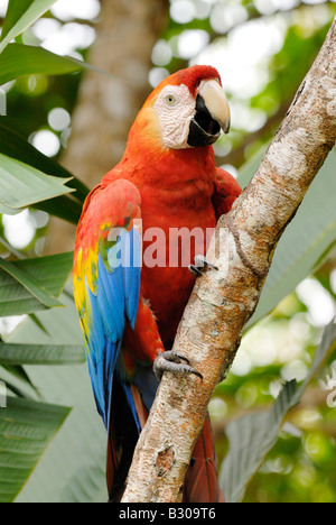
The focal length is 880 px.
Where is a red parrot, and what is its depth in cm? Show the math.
Pixel: (147, 277)
Edges: (117, 499), (174, 75)
Size in pixels = √((174 − 117)² + (499 − 75)²) = 428 px
True size ≈ 50.0 cm
Depth = focal length × true size / size in pixels = 880 × 50.0 / 428 = 102.8 cm
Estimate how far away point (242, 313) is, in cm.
85.3
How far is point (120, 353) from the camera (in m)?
1.056
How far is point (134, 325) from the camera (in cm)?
102.2
